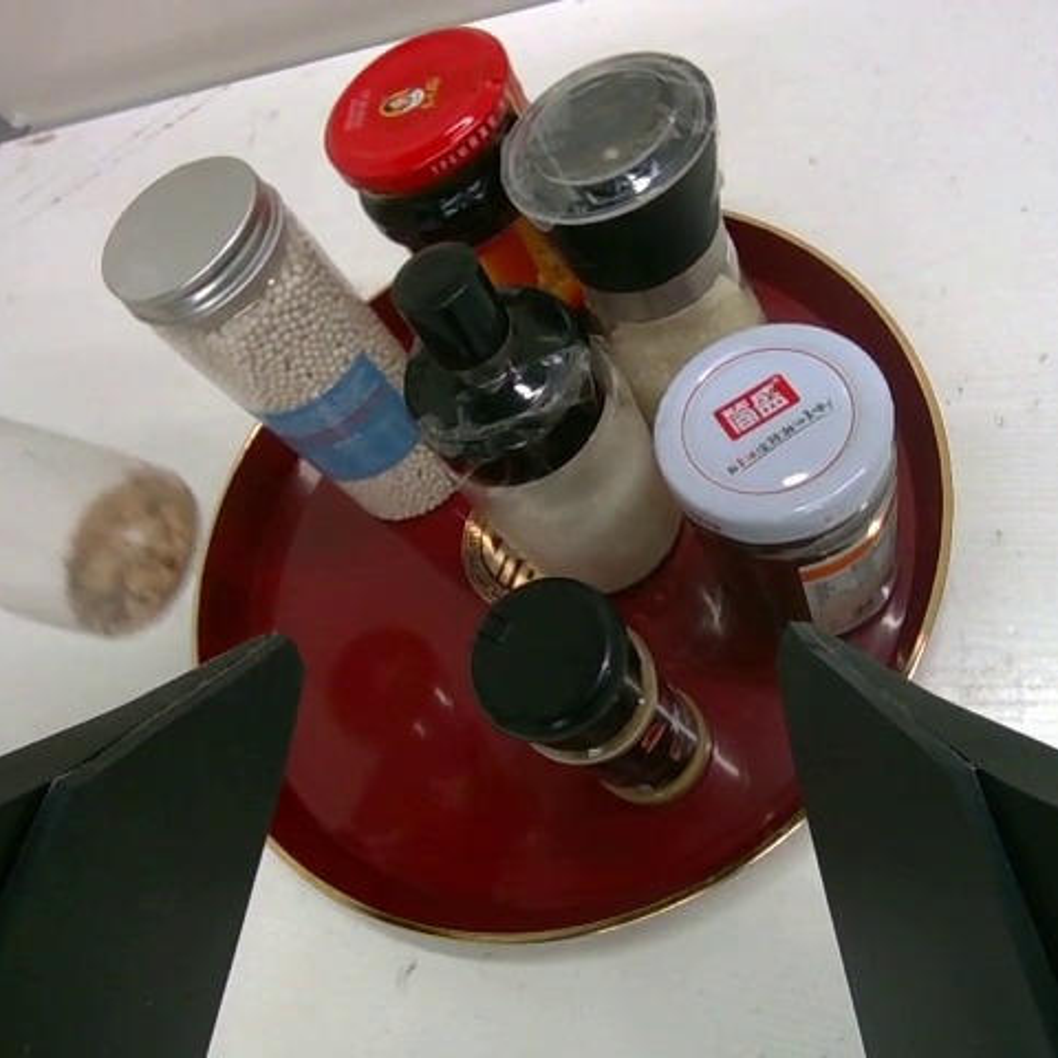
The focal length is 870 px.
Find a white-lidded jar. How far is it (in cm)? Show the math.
Position in the image: (774, 428)
Edge pixels: (736, 543), (879, 372)
Size in the image = √((879 − 736)² + (543 − 372)²) = 223 px
Real size ≈ 5.6 cm
Depth = focal length × real size / size in the image = 870 × 5.6 / 223 = 21.8 cm
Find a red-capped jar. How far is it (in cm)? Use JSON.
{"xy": [417, 131], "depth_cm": 26.4}
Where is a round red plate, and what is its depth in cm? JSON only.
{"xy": [422, 816], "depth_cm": 31.5}
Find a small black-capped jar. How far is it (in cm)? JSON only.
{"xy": [569, 682], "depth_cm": 20.1}
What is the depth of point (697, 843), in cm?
27.7
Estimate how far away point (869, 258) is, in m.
0.354
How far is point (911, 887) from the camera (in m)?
0.092
